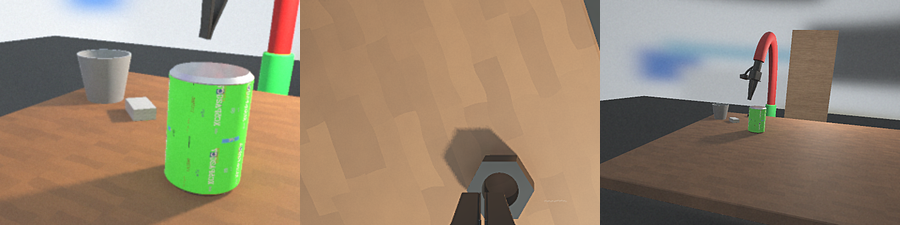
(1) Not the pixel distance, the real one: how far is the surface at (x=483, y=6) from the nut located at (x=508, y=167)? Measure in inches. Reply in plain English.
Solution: Just about 3.5 in.
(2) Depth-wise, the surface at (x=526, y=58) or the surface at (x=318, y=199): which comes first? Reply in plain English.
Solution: Pretty sure it's the surface at (x=526, y=58).
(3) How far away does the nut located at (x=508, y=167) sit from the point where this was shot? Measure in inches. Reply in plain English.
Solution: Estimated at 8.0 in.
